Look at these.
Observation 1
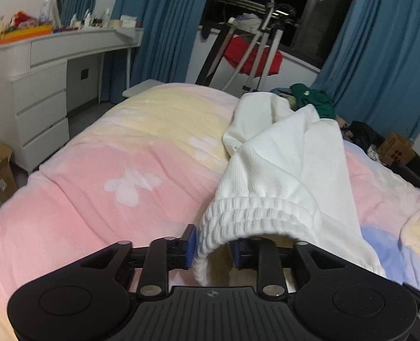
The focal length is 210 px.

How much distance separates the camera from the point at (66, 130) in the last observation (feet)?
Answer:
3.5
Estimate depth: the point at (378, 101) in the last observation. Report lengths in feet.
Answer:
4.6
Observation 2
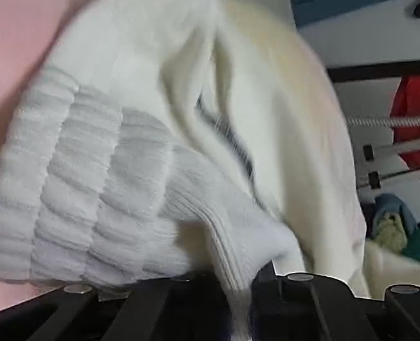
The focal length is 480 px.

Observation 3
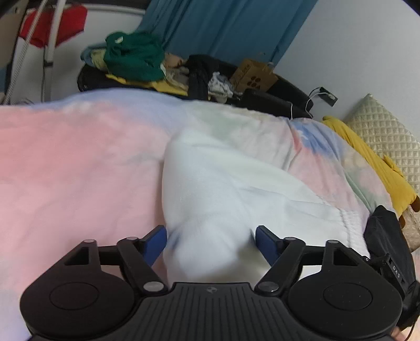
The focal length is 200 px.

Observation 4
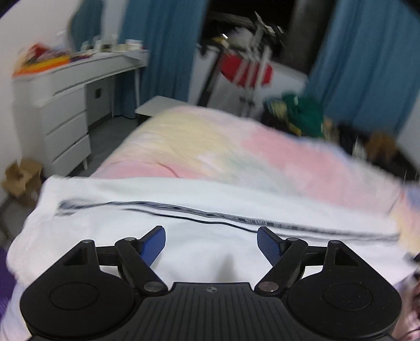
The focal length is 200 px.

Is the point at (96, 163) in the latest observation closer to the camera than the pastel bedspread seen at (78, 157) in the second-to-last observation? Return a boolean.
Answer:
False
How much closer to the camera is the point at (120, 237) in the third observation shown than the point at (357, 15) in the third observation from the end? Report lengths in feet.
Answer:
5.3
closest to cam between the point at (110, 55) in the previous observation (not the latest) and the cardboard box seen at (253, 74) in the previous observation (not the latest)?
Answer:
point at (110, 55) in the previous observation (not the latest)
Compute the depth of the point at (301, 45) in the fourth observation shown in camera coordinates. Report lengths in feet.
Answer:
4.7
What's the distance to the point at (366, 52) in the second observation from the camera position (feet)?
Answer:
6.0
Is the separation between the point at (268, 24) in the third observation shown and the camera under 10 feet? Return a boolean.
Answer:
True
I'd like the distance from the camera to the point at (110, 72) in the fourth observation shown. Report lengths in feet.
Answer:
3.6
